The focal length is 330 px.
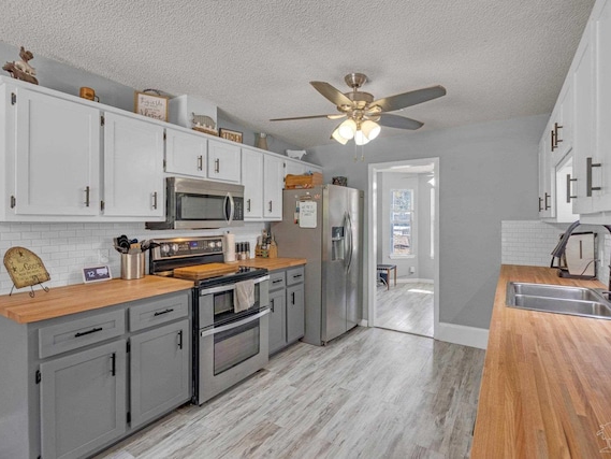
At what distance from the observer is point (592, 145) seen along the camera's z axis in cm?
118

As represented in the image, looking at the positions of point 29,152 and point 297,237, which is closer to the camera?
point 29,152

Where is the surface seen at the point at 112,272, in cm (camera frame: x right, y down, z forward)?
(-149, 33, 262)

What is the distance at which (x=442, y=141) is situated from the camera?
3.84 metres

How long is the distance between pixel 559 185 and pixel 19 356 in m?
3.38

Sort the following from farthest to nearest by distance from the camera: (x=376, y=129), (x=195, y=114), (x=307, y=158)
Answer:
(x=307, y=158) > (x=195, y=114) > (x=376, y=129)

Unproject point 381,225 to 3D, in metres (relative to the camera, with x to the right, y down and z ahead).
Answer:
(1.64, -0.09, 7.12)

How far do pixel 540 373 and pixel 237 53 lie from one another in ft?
7.57

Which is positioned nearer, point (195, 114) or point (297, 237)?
point (195, 114)

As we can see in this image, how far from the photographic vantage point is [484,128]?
3595 mm

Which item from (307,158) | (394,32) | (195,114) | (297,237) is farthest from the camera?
(307,158)

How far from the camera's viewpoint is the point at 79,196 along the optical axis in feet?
7.07

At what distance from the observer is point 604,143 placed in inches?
40.7

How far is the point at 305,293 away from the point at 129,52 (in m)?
2.70

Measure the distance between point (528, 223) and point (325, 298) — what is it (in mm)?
2259

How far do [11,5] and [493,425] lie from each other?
2.71 metres

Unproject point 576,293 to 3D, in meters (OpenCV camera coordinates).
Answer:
(1.82, 0.43, 2.19)

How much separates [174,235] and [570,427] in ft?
9.72

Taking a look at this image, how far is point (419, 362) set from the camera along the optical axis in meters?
3.25

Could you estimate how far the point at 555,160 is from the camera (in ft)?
6.88

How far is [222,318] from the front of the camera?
2650mm

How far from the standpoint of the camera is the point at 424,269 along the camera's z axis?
278 inches

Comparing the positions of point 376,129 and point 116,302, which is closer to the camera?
point 116,302
